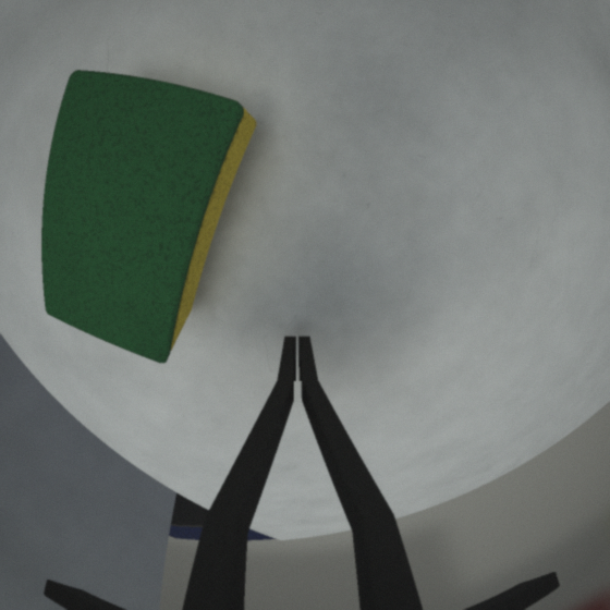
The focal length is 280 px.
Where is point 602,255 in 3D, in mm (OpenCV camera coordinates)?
(237, -39, 130)

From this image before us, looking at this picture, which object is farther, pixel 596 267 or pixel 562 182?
pixel 596 267

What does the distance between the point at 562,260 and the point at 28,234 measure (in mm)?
332

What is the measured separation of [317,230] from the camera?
118 millimetres

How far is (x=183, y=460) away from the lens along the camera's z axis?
8.37 inches

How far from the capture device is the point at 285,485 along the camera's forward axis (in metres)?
0.244

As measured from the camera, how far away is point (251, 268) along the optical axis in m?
0.125

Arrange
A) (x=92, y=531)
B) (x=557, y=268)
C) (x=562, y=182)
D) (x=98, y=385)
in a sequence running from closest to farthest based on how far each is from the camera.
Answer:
(x=562, y=182), (x=557, y=268), (x=98, y=385), (x=92, y=531)

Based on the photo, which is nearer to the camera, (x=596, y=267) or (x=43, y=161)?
(x=43, y=161)

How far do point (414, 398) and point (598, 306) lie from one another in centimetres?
20.5

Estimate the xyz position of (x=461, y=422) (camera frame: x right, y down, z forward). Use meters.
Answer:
(0.139, 0.104, 0.209)

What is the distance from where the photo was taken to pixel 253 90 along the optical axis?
0.085 meters

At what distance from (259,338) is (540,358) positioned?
0.757ft

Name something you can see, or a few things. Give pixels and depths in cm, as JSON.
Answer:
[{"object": "sponge", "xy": [135, 204], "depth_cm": 6.8}]

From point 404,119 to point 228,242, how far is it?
0.093 m

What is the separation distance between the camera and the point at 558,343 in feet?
0.566

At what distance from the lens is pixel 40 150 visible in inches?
3.16

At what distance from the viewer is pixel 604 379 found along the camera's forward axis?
235 mm
